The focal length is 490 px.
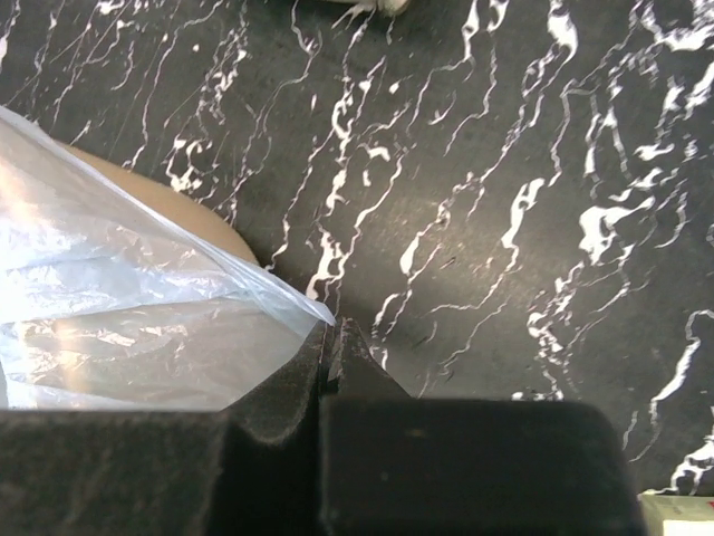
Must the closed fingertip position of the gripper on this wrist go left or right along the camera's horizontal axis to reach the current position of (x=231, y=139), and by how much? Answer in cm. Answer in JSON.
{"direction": "left", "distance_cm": 8.7}

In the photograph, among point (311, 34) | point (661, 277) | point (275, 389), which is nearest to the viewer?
point (275, 389)

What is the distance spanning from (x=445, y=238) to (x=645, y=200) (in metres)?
0.137

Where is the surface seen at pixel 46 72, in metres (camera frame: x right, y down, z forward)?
(-0.248, -0.156, 0.386)

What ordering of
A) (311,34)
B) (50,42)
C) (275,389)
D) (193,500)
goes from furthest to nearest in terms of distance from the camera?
(50,42)
(311,34)
(275,389)
(193,500)

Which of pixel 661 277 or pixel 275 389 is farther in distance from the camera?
pixel 661 277

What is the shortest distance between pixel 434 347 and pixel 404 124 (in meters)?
0.161

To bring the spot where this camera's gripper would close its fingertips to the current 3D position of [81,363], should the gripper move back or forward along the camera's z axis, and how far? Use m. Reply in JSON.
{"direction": "forward", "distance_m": 0.058}

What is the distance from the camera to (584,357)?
331 mm

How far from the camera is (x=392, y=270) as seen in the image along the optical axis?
34.9 cm

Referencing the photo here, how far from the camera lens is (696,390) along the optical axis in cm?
32.1

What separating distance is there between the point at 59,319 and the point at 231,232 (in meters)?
0.134

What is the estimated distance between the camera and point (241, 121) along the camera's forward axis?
36.4 centimetres

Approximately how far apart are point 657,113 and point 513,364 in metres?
0.197

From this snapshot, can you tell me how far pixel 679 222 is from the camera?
1.060 ft

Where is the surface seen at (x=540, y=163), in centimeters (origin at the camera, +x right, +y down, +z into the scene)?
(12.8, -7.3, 33.5)

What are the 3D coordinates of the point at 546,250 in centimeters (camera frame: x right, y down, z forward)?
(13.2, -1.2, 33.5)

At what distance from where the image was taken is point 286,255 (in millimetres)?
360

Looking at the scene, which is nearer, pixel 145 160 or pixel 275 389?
pixel 275 389

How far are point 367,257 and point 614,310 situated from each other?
6.86 inches

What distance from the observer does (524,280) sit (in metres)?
0.337

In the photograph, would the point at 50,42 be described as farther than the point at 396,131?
Yes

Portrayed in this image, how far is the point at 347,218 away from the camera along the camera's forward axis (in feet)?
1.160

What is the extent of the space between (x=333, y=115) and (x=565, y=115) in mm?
163

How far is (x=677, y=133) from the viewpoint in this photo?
323 mm

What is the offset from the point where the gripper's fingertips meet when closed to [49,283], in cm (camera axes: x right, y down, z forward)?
(-12.2, -1.3, 5.3)

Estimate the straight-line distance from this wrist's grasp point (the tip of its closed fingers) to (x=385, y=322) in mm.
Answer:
203
